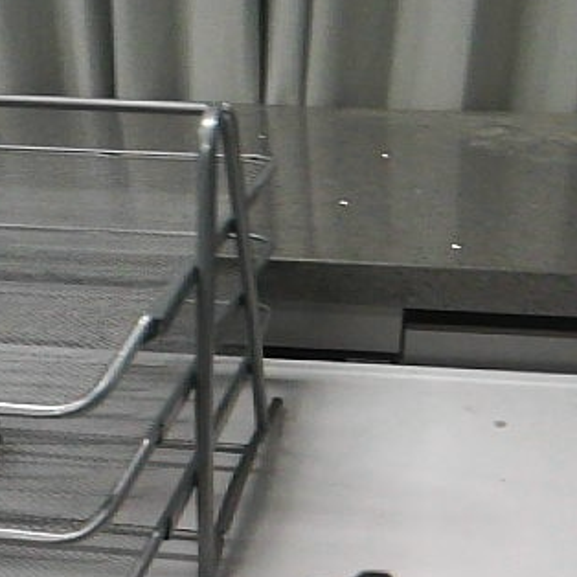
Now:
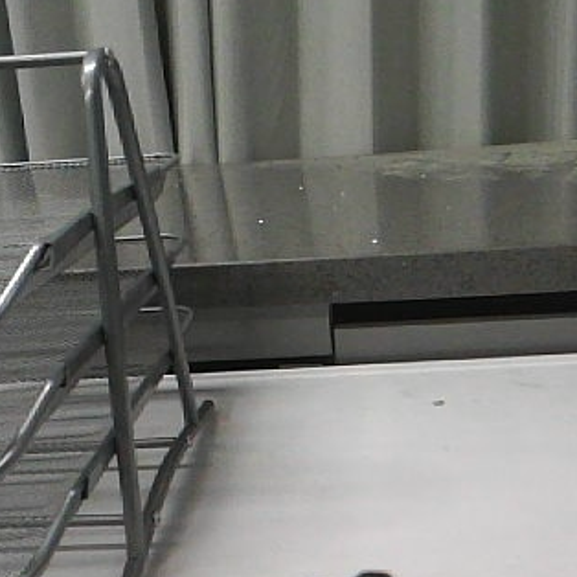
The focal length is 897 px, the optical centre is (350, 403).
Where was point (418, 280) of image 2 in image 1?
[493, 294]
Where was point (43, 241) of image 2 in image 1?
[152, 312]
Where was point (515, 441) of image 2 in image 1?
[571, 481]
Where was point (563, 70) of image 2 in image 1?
out of view
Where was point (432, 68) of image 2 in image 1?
[533, 21]
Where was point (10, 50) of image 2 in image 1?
out of view
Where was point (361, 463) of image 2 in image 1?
[419, 489]
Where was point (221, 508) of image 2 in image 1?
[284, 524]
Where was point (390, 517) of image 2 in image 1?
[443, 557]
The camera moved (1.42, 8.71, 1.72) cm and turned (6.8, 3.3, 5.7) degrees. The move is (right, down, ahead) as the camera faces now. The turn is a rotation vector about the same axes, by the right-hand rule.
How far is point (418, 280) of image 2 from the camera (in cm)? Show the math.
In image 1: (493, 294)
Lens distortion: small
Corrected for the turn = (493, 294) rotated by (-6.8, -3.3, -5.7) degrees = (433, 390)
Shift in y = 390 - 280 = 110 px
Pixels from centre = 390 - 403 = -13 px
Depth = (focal length × move down - pixels from centre × move ahead) / shift = (897 × 8.71 - (-13) × 1.72) / 110 = (7812.87 - (-22.36)) / 110 = 7835.23 / 110 = 71.2 cm
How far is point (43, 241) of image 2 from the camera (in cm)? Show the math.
In image 1: (152, 312)
Lens distortion: small
Corrected for the turn = (152, 312) rotated by (-6.8, -3.3, -5.7) degrees = (95, 441)
Shift in y = 441 - 241 = 200 px
Pixels from centre = 441 - 403 = 38 px
Depth = (focal length × move down - pixels from centre × move ahead) / shift = (897 × 8.71 - 38 × 1.72) / 200 = (7812.87 - 65.36) / 200 = 7747.51 / 200 = 38.7 cm
